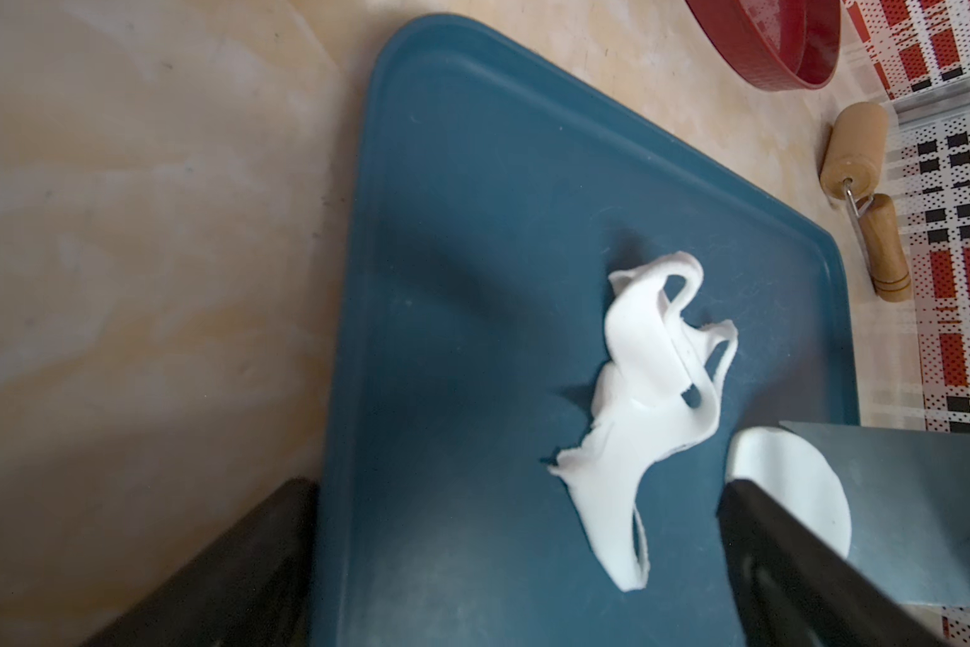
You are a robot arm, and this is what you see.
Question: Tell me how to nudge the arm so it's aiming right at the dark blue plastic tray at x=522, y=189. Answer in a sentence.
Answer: Correction is 0.00 meters right and 0.05 meters up.

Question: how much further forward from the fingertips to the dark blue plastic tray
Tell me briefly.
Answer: 0.07 meters ahead.

